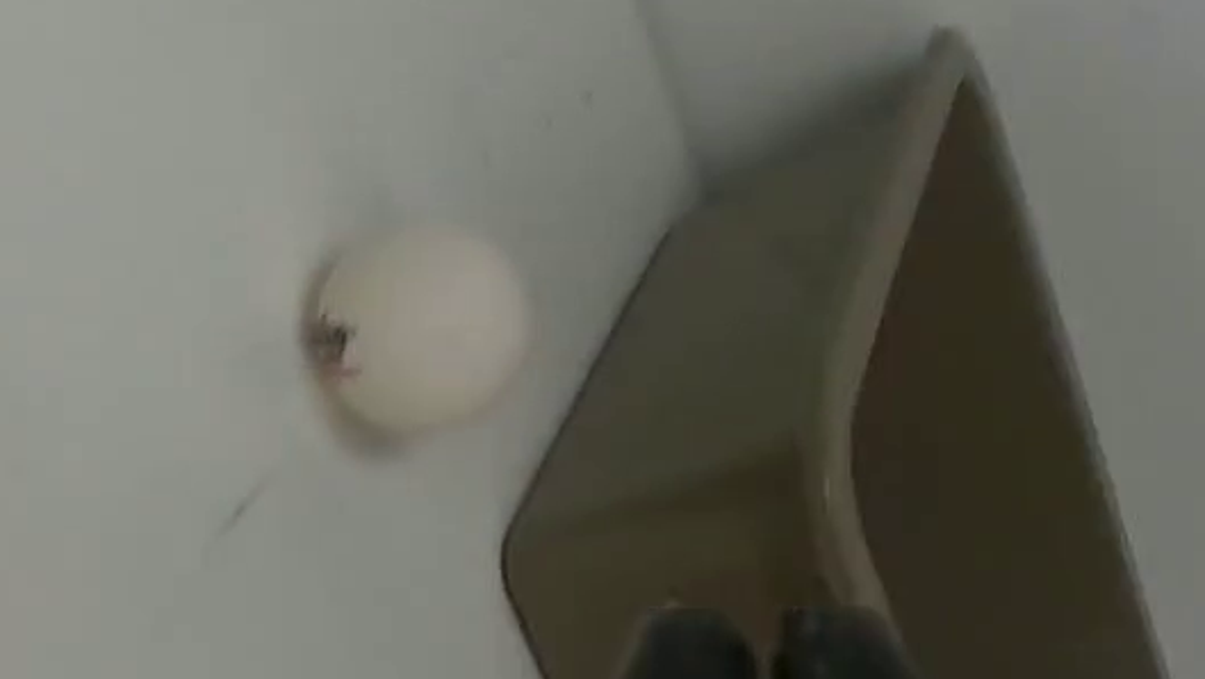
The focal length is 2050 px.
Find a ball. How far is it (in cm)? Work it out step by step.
Location: (420, 299)
Endpoints: (314, 361), (525, 296)
Size in the image = √((525 − 314)² + (361 − 296)²) = 221 px
True size ≈ 4.1 cm
Depth = focal length × true size / size in the image = 2050 × 4.1 / 221 = 38.0 cm
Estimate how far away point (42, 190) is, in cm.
32.5
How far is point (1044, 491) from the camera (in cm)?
61.6
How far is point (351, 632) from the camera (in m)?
0.389
